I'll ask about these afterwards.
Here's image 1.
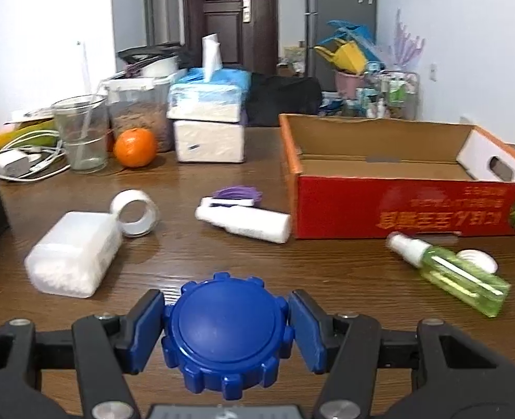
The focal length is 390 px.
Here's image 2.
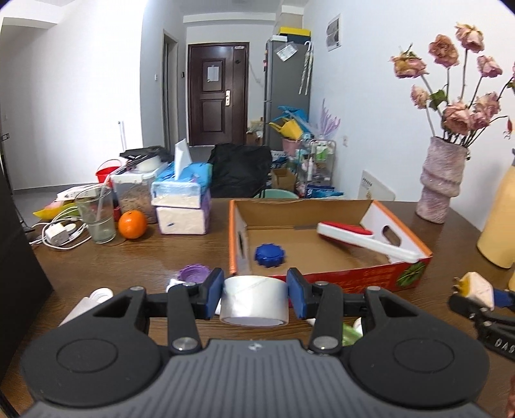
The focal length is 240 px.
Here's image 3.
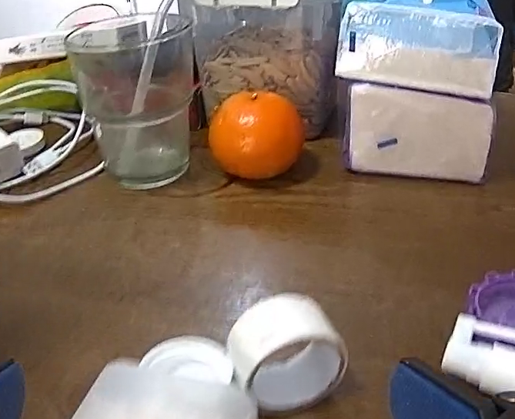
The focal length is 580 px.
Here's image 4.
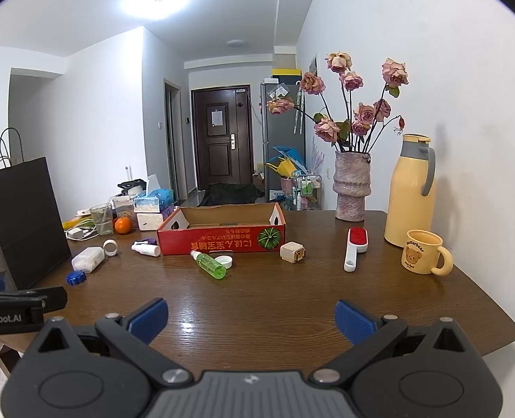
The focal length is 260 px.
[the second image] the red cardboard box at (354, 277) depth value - 12.2 inches
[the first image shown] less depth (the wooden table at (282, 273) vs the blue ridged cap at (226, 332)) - the blue ridged cap
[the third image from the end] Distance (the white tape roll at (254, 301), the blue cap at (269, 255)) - 11.7 inches
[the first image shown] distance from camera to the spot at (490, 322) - 11.2 inches
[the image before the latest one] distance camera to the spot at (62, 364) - 10.3 inches
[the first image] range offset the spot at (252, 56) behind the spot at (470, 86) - 125.5 inches
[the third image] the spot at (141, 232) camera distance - 13.9 inches
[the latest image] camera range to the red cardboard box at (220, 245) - 25.3 inches
